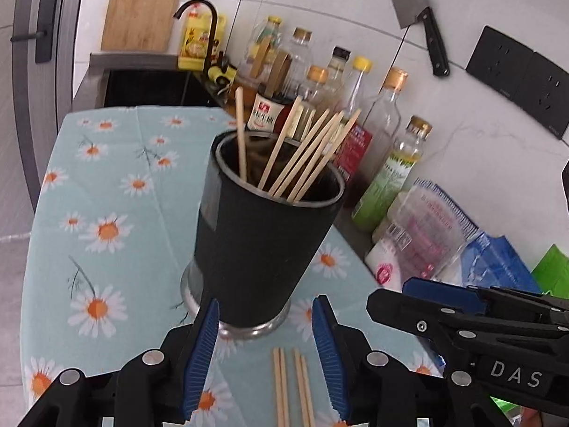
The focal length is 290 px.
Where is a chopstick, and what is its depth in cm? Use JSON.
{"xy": [298, 101], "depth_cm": 47.6}
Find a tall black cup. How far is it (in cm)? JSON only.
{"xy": [256, 242], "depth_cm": 19.4}
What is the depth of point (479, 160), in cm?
32.0
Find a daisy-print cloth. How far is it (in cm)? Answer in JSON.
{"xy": [114, 230], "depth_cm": 31.8}
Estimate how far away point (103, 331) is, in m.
0.228
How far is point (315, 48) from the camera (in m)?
0.570
